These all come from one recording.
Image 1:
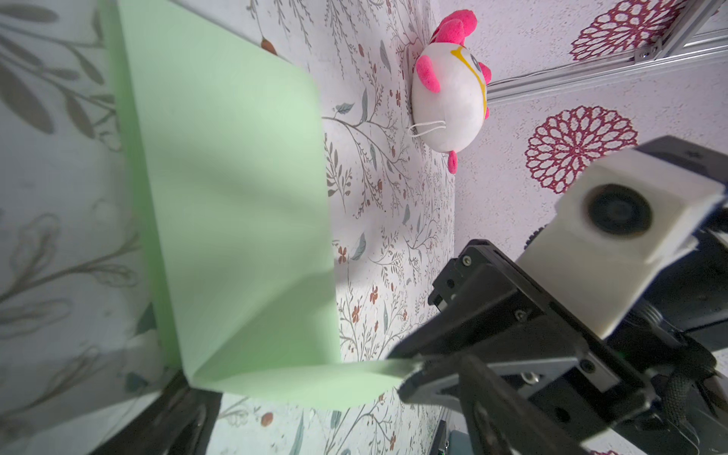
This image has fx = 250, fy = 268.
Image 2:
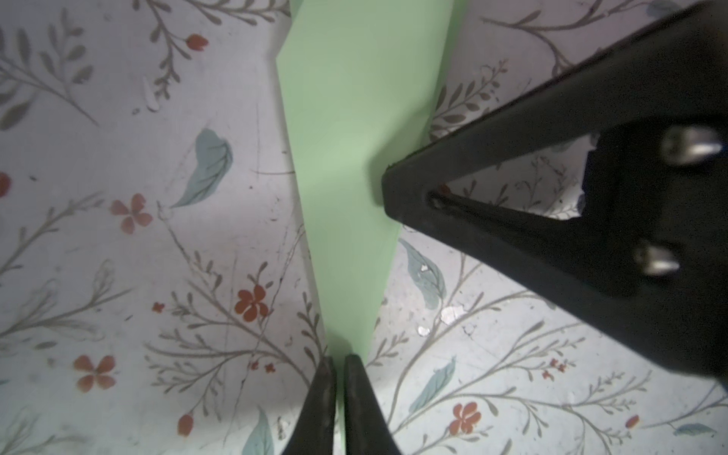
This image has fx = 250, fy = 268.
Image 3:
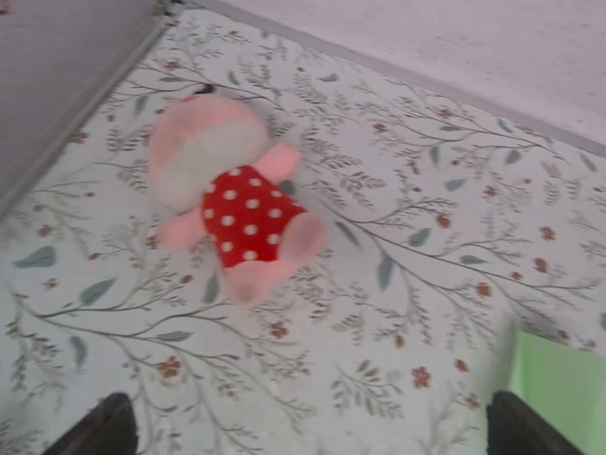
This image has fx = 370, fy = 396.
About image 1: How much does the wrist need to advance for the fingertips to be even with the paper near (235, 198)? 3.6 cm
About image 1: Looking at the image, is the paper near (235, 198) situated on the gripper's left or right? left
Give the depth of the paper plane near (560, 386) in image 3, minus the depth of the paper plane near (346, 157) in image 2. 23.0 cm
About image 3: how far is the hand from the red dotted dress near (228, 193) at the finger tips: 22.7 cm
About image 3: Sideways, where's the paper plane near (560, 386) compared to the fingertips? right 21.5 cm
